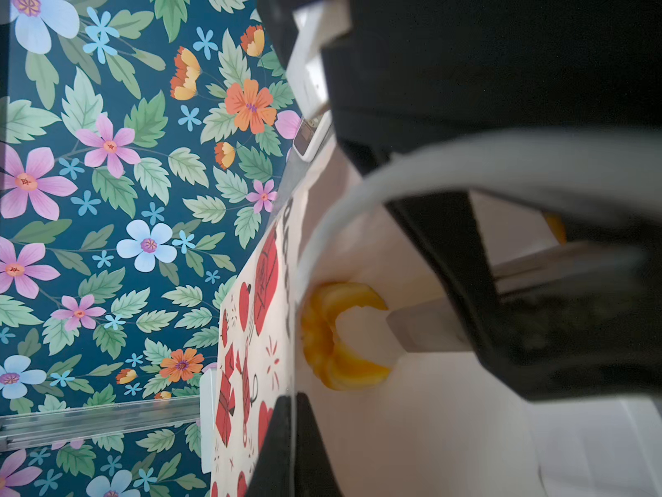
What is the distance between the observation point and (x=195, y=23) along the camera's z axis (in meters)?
0.352

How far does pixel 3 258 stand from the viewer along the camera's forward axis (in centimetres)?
32.2

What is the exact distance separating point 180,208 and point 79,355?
0.985 ft

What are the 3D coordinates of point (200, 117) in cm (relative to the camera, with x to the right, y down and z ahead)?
(-19.6, -18.3, 39.4)

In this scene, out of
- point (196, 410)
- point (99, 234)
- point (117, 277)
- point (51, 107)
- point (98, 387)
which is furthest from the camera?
point (196, 410)

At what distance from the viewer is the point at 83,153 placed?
335 mm

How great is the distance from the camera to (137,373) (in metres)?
0.491

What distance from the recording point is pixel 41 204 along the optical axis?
0.328m

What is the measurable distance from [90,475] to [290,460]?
0.618 m

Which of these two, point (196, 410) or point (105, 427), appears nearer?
point (105, 427)

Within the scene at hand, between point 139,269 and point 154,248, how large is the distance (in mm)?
43

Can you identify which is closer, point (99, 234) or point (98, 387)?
point (99, 234)

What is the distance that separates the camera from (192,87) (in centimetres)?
37.6

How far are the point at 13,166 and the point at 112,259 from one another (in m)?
0.159

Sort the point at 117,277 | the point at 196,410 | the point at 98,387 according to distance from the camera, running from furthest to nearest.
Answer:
the point at 196,410 → the point at 98,387 → the point at 117,277

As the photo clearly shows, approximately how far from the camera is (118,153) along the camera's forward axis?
35.6 centimetres

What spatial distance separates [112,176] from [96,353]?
0.975 ft

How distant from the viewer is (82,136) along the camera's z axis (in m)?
0.328

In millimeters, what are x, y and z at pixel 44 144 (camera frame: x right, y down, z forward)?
(-367, -125, 310)

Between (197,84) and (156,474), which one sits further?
(156,474)

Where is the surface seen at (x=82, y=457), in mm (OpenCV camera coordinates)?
(-437, 345, 427)

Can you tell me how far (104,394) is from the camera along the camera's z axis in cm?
47.2

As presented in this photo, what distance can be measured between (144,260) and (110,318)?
115 millimetres
